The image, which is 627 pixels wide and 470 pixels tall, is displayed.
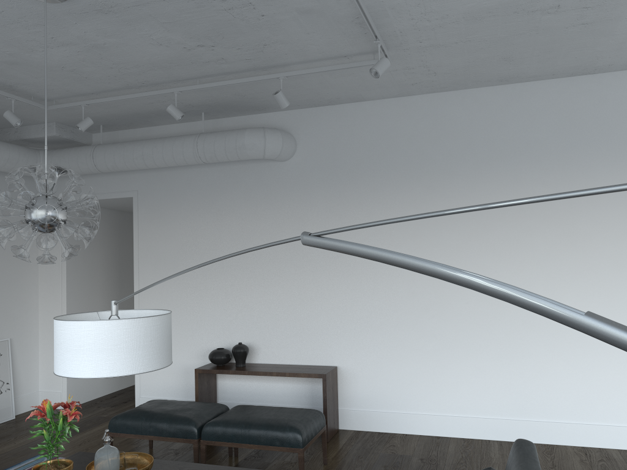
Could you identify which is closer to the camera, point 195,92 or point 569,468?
point 569,468

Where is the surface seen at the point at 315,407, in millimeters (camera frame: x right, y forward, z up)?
(15, 5420, -1726)

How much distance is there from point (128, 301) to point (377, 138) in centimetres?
430

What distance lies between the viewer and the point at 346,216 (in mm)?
5397

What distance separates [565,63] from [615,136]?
31.6 inches

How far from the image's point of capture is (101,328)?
6.25ft

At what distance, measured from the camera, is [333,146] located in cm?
547

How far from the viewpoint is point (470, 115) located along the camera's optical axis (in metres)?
5.07

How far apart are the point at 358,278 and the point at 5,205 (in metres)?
3.33

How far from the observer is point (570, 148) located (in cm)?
479

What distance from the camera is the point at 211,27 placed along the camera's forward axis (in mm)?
3615

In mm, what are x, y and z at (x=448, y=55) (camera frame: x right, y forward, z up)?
(1053, 4235, 1397)

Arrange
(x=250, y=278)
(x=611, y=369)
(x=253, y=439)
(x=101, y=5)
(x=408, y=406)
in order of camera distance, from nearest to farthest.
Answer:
(x=101, y=5) → (x=253, y=439) → (x=611, y=369) → (x=408, y=406) → (x=250, y=278)

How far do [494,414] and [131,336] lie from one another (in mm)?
3945

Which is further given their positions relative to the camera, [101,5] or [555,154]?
[555,154]

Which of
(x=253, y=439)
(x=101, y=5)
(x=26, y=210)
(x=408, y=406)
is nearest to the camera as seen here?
(x=26, y=210)

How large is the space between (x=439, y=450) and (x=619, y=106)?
3.35 m

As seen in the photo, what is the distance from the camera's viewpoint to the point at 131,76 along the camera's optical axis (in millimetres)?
4507

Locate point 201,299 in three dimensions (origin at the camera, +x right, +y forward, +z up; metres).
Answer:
(-1.21, 5.87, -0.70)

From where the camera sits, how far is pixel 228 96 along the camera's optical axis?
511 centimetres

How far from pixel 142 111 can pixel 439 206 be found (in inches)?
123

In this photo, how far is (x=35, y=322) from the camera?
648 centimetres

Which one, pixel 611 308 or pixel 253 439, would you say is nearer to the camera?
pixel 253 439
